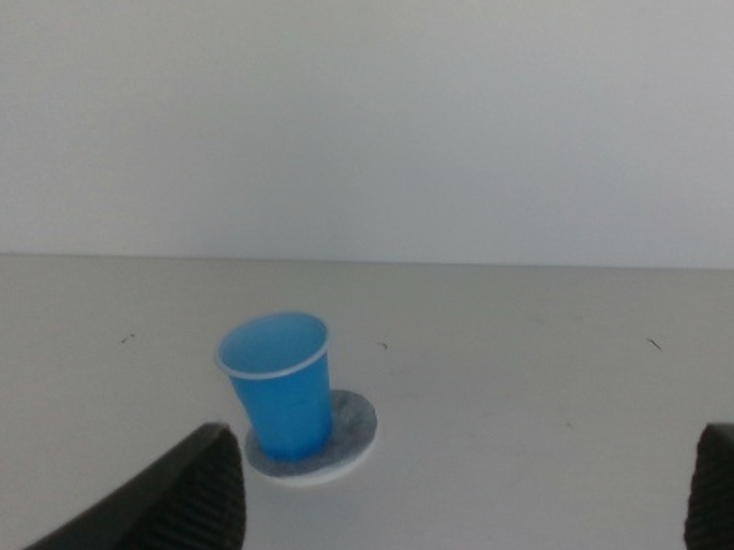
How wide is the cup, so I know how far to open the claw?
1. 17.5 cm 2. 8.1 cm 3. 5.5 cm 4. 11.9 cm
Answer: 3. 5.5 cm
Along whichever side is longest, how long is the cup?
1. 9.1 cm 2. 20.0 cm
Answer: 1. 9.1 cm
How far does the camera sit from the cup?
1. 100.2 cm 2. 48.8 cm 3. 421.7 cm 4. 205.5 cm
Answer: 2. 48.8 cm
